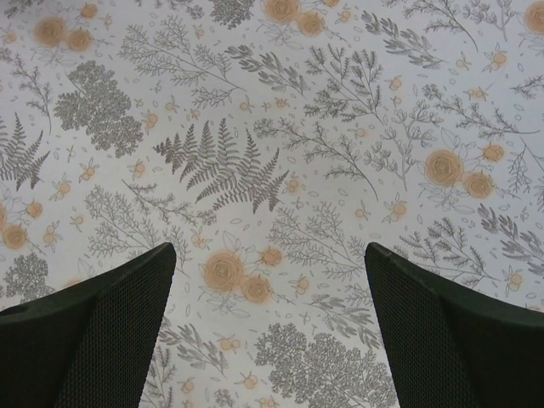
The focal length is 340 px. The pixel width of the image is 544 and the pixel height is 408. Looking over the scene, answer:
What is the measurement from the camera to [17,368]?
0.194ft

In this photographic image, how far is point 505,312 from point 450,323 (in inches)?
0.46

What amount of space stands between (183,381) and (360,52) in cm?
41.6

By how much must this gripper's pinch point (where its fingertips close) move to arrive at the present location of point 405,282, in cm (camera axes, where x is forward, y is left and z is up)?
(-4.5, -4.3, -0.4)

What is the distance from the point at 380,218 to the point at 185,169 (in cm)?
22.3

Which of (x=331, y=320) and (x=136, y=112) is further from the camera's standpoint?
(x=136, y=112)

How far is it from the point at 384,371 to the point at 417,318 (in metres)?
0.296

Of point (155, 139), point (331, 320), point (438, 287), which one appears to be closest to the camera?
point (438, 287)

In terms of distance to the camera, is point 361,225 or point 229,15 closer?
point 361,225

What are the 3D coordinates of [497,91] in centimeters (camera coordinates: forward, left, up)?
(36.3, -24.8, 12.8)

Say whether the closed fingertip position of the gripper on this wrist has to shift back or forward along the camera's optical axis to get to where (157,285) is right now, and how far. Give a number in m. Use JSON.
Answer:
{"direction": "back", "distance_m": 0.024}

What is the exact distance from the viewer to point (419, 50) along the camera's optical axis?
37.3 centimetres

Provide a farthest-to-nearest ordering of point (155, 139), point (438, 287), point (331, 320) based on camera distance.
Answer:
point (155, 139), point (331, 320), point (438, 287)

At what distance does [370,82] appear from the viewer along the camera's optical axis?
37.4 centimetres

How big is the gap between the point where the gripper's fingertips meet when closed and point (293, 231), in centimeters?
21.8

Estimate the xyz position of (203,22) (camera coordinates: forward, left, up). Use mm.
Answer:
(395, 82, 221)

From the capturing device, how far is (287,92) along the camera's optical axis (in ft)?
1.246

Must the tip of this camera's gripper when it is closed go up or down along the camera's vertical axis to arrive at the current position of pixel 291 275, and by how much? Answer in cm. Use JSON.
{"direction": "down", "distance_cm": 5.4}

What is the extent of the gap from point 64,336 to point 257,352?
1.032 feet

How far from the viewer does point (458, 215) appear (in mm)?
354

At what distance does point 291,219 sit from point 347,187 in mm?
70

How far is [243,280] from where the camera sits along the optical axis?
365mm

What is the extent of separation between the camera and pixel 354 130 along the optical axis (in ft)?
1.215

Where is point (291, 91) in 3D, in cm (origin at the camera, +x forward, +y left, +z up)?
(38.0, -2.2, 13.2)

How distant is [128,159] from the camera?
38.7 centimetres

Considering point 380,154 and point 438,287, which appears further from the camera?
point 380,154

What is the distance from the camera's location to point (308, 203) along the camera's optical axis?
0.367 meters
